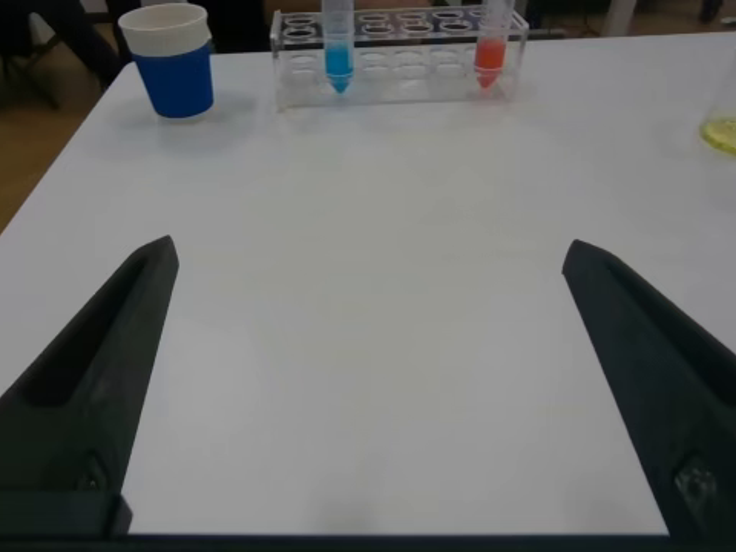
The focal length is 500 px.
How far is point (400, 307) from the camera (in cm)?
29.6
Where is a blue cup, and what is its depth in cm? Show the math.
Position in the image: (164, 45)
Edges: (139, 66), (209, 55)
Apparent size = sqrt((209 - 139)^2 + (66 - 55)^2) = 71 px
True size ≈ 6.2 cm
Depth = focal length * true size / apparent size = 500 * 6.2 / 71 = 43.7 cm
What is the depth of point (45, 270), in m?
0.329
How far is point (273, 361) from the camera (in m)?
0.269
